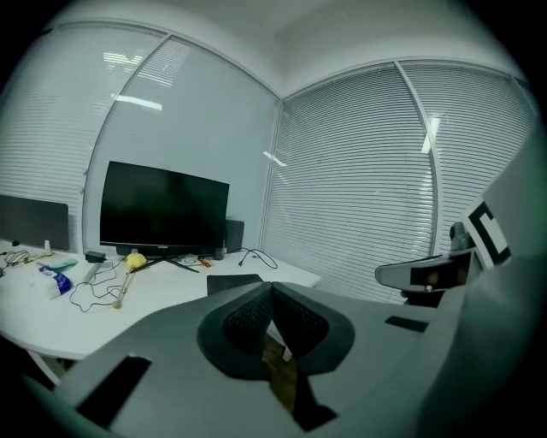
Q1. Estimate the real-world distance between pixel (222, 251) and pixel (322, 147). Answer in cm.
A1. Just about 100.0 cm.

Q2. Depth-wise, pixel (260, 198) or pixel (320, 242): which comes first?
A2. The nearer one is pixel (320, 242).

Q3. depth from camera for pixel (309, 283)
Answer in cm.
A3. Roughly 62.7 cm.

